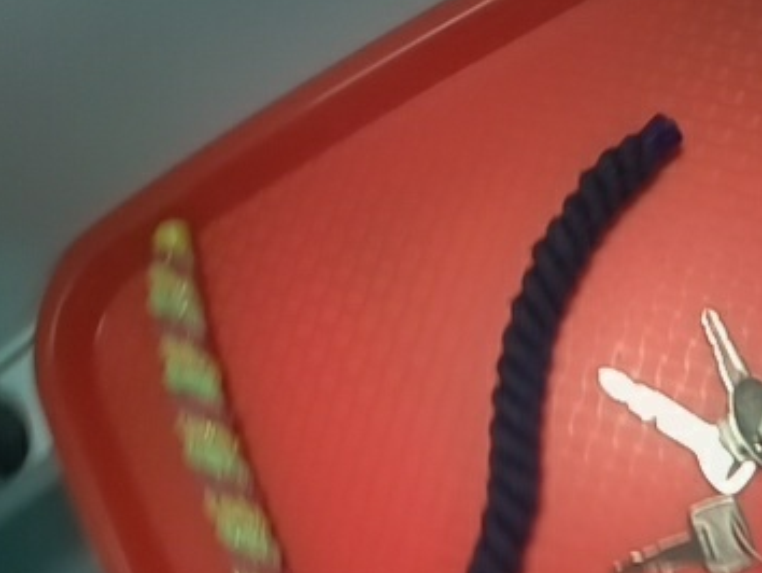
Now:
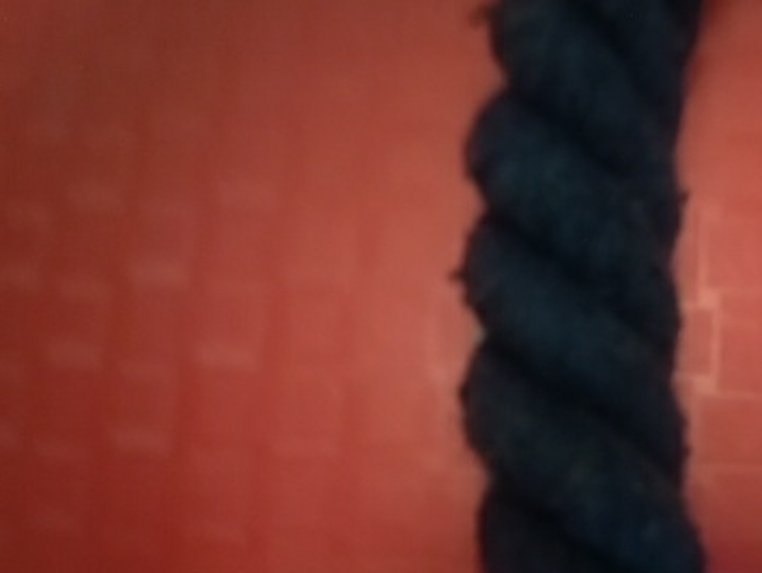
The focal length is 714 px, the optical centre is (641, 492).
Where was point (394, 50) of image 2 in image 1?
[489, 290]
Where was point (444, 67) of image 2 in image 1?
[500, 298]
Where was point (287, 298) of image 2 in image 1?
[449, 349]
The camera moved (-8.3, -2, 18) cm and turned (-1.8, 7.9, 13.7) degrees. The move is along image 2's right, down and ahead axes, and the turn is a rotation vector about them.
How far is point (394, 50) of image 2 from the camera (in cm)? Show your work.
Same point in image 1: (489, 290)
Lens distortion: too large to triangulate
Estimated depth ~ 6.6 cm
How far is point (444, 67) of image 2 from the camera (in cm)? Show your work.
Same point in image 1: (500, 298)
Lens distortion: too large to triangulate
Estimated depth ~ 6.6 cm
